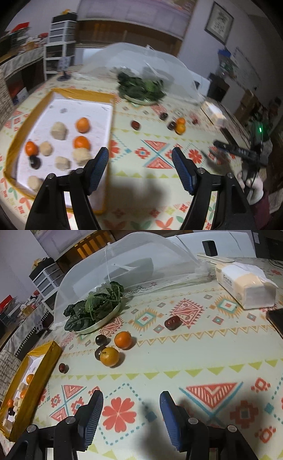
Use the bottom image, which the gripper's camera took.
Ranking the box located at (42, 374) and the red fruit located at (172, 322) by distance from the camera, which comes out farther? the box
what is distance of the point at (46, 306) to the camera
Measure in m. 1.414 m
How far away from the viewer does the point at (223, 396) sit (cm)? 13.1 cm
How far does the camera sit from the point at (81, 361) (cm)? 28.5 cm
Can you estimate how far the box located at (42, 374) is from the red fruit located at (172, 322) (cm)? 32.9 cm
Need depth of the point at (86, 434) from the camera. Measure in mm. 63 mm
